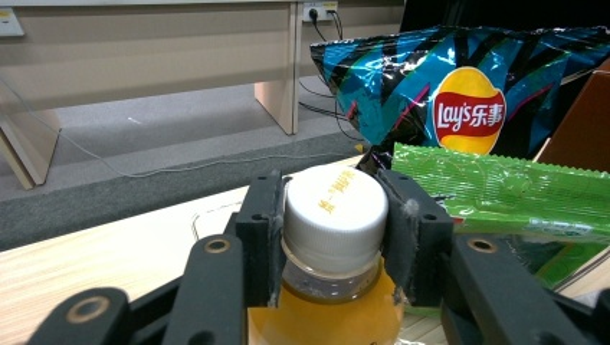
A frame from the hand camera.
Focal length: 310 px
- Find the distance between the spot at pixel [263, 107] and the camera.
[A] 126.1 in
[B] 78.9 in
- B
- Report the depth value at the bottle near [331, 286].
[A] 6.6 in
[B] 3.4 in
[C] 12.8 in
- B
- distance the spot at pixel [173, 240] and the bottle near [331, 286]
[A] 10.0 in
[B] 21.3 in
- A
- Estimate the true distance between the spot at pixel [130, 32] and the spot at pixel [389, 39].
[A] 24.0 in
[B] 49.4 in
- B
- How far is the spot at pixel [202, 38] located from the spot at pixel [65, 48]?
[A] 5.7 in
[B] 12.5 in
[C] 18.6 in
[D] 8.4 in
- C
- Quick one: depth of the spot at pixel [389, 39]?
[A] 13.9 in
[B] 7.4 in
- B
